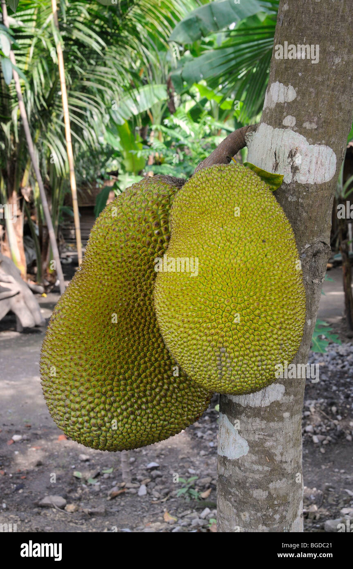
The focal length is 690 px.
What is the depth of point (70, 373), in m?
1.091
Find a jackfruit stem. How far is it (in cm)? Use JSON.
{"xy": [227, 148], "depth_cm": 107.0}
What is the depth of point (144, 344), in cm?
110.3
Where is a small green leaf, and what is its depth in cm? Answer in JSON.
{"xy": [267, 176], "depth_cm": 100.5}
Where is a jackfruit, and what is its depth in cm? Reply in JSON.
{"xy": [118, 335], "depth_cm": 110.2}
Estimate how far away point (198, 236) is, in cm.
95.7
